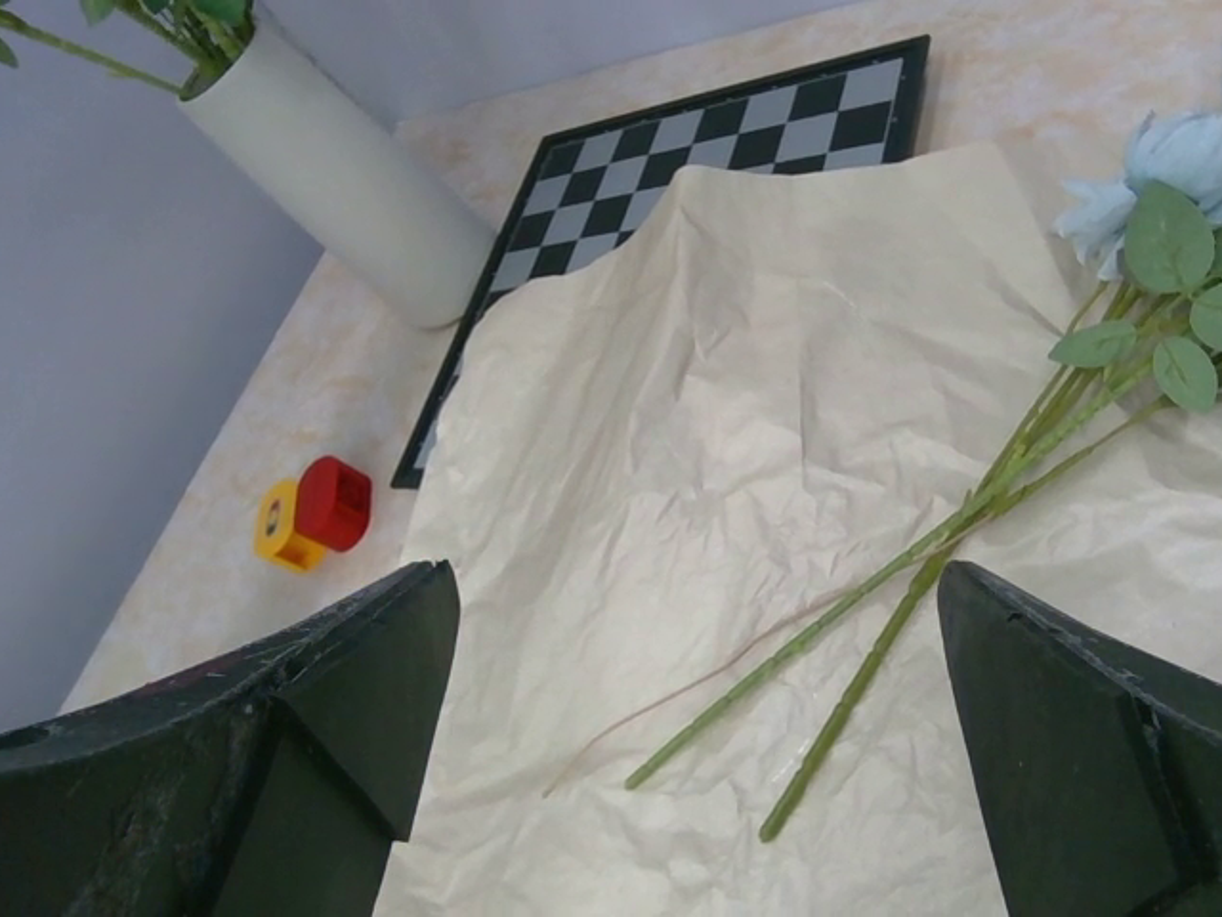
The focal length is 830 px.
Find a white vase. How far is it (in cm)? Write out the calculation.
Location: (333, 167)
Edges: (304, 226), (389, 133)
Apparent size = sqrt((389 - 304)**2 + (226 - 133)**2) = 126 px
True size ~ 8.5 cm
Depth = focal length * true size / apparent size = 830 * 8.5 / 126 = 56.0 cm
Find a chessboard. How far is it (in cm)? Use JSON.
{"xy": [827, 115], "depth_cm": 51.4}
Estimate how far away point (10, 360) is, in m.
0.651
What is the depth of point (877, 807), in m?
0.326
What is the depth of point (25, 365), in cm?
66.0
